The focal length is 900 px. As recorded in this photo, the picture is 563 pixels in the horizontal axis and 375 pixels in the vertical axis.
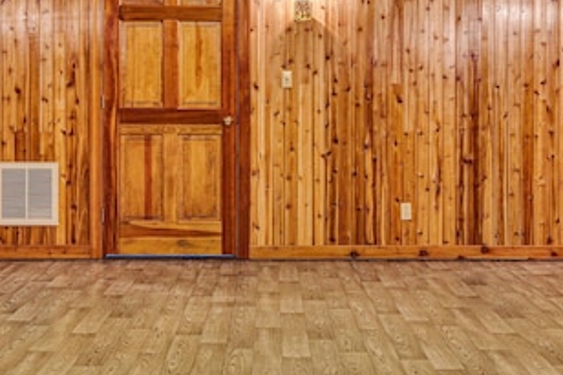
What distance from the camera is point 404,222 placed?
695 centimetres

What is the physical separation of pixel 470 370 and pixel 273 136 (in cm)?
314

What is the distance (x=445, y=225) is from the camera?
274 inches

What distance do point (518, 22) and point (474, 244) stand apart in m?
1.73

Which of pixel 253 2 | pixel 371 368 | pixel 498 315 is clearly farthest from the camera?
pixel 253 2

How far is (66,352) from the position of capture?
173 inches

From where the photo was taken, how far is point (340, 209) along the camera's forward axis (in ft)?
22.8

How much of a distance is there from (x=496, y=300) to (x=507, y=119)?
187 cm

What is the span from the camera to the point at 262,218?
6.94 metres

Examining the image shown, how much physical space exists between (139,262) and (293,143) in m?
1.46

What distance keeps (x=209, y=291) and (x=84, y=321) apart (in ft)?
3.26

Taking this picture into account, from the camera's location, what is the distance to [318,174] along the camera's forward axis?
6.93 metres

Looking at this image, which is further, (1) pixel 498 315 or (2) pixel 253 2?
(2) pixel 253 2

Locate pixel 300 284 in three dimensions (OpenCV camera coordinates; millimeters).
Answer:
(126, 636, 6047)

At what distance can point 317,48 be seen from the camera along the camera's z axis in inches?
270

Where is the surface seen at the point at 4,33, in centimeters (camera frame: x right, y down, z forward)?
(-211, -117, 680)

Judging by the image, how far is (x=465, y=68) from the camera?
690 centimetres

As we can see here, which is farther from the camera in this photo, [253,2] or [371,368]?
[253,2]

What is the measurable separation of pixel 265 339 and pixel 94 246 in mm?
2675

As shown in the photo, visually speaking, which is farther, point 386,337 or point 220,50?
point 220,50

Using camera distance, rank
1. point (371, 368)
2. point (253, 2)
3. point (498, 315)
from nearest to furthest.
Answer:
point (371, 368) < point (498, 315) < point (253, 2)

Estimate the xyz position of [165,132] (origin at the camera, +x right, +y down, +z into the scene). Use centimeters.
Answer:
(-89, -42, 689)

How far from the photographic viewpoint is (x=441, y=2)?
22.5 ft
